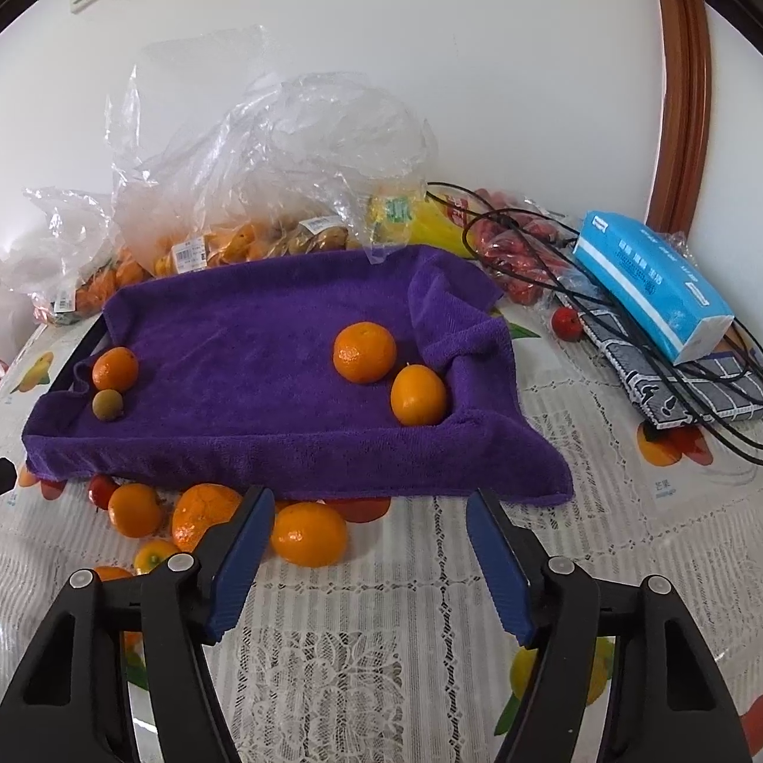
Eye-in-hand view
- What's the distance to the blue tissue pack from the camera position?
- 21.3 cm.
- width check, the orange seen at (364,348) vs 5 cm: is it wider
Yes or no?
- No.
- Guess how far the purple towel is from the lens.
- 23.6 cm.
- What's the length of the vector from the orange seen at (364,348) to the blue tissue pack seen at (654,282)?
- 24.1 cm.
